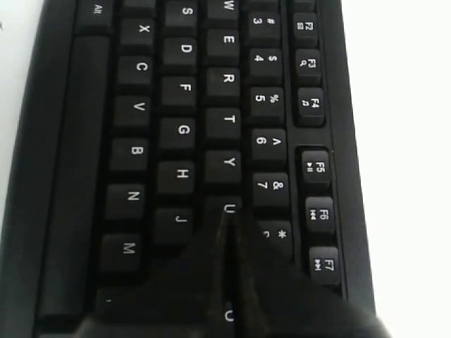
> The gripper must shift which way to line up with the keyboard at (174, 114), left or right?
left
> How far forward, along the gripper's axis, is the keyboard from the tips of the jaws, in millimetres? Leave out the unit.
44
